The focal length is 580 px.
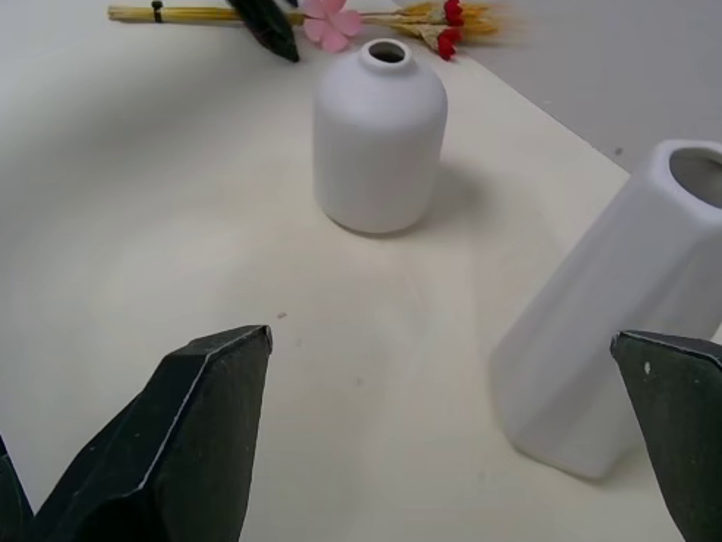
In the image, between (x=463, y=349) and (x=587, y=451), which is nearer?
(x=587, y=451)

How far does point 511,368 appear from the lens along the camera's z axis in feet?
0.840

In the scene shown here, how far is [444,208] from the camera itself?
0.364 m

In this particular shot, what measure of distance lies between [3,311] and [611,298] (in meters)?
0.278

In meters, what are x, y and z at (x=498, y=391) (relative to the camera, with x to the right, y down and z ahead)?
(0.066, 0.058, 0.271)

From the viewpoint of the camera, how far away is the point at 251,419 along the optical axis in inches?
3.67

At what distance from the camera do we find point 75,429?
0.841 feet

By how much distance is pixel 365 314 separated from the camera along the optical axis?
30.8 cm

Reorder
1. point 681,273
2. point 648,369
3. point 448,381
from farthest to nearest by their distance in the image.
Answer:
point 448,381
point 681,273
point 648,369

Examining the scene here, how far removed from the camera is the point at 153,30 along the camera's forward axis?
460mm

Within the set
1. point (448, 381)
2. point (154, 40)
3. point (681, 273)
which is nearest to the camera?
point (681, 273)

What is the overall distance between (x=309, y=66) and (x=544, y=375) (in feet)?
1.030

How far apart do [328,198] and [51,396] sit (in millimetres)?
171

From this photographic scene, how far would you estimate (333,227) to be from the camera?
0.346 metres

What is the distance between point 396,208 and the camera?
0.328 metres

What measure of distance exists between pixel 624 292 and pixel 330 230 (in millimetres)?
188

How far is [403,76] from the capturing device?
287 mm

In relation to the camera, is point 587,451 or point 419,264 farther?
point 419,264

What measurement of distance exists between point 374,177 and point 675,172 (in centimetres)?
15.9

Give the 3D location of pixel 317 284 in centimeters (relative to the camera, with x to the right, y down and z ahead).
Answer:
(-2.3, 0.8, 31.8)

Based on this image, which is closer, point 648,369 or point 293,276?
point 648,369

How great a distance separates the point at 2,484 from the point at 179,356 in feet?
1.443

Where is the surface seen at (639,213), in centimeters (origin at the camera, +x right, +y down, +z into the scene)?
(9.3, -1.9, 18.7)
